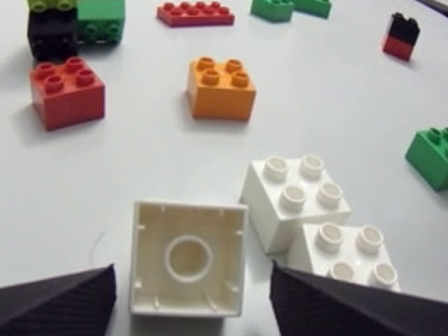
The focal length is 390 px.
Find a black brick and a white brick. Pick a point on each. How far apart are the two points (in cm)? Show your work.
Black brick: pixel (53, 36), depth ≈ 21.4 cm
White brick: pixel (186, 258), depth ≈ 10.5 cm
Offset across the image ≈ 13.4 cm
Depth offset = 21.4 − 10.5 = 10.9 cm
Total distance = √(offset across the image² + depth offset²) = √(13.4² + 10.9²) = 17.3 cm
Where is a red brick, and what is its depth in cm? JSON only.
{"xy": [67, 91], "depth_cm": 17.2}
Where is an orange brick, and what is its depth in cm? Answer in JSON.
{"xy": [222, 86], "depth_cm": 19.4}
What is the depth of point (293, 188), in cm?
13.4
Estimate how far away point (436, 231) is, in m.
0.159
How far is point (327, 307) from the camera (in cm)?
7.0
